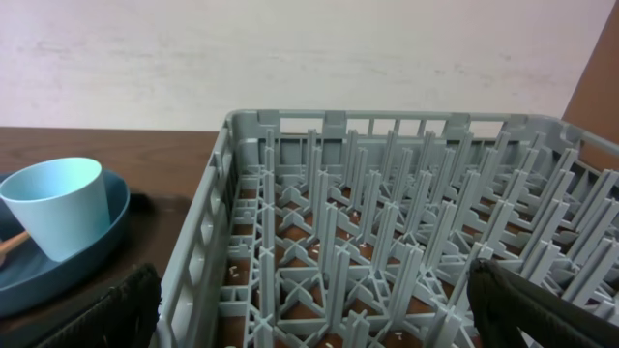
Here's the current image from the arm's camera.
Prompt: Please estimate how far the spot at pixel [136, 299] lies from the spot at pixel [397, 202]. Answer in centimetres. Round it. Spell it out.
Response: thirty-six centimetres

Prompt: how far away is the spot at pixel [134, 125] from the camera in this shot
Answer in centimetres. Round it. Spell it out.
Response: fifty-nine centimetres

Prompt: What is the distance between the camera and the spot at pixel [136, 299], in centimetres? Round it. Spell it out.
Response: eight centimetres

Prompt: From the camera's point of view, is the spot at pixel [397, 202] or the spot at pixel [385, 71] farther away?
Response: the spot at pixel [385, 71]

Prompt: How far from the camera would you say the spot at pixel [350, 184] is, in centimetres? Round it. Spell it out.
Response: forty-five centimetres

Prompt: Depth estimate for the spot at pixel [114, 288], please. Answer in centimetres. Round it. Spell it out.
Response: seven centimetres

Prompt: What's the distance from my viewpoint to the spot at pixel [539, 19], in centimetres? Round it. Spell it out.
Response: fifty-two centimetres

